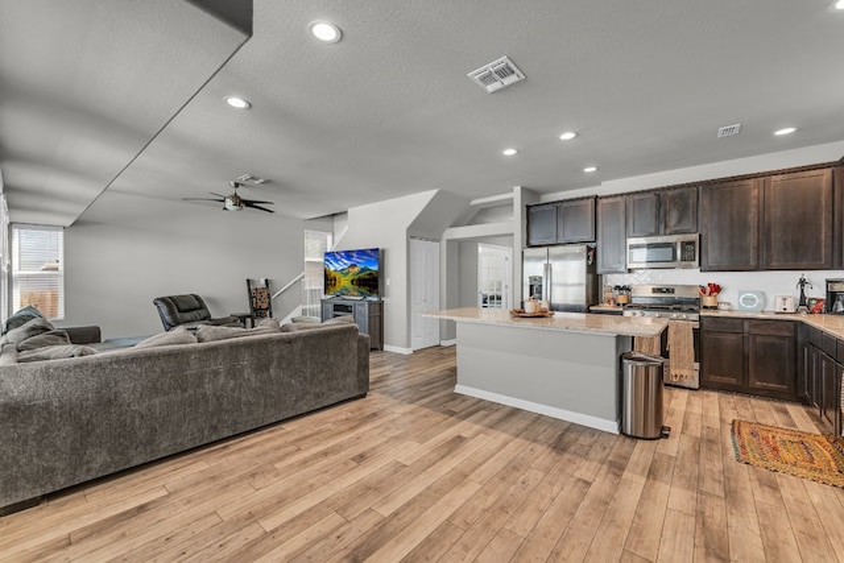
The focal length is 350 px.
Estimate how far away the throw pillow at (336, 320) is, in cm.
382.8
